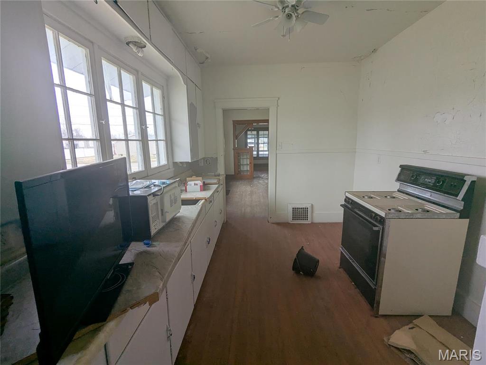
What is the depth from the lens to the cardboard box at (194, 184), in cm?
291.9
